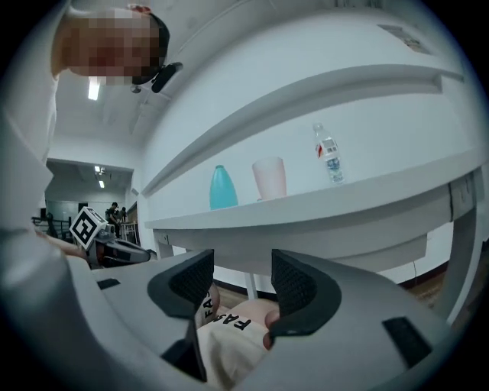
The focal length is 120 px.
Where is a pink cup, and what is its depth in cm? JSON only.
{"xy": [269, 179], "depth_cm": 24.1}
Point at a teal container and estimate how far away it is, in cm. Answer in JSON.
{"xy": [222, 189], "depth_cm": 30.6}
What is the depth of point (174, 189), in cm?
154.2
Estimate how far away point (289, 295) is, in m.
0.07
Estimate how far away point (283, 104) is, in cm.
71.1
